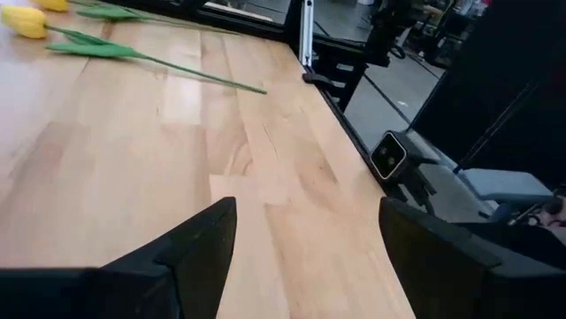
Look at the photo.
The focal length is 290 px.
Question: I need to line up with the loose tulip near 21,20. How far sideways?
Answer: 32.2 cm to the left.

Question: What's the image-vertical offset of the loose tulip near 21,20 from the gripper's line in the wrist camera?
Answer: 9.7 cm up.

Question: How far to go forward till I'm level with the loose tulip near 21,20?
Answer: 27.5 cm.

